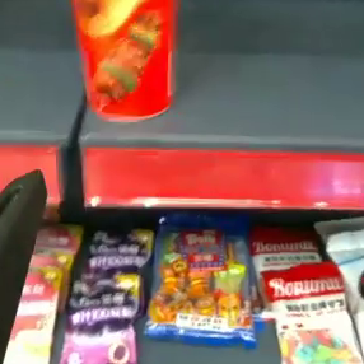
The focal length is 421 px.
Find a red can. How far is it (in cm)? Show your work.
Position in the image: (124, 40)
Endpoints: (80, 44), (172, 44)
Size in pixels = 172 − 80 = 92 px
True size ≈ 6.1 cm
Depth = focal length × true size / size in pixels = 421 × 6.1 / 92 = 27.9 cm
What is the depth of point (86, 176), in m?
0.29
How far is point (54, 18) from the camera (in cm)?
43.2
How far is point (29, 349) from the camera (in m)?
0.59
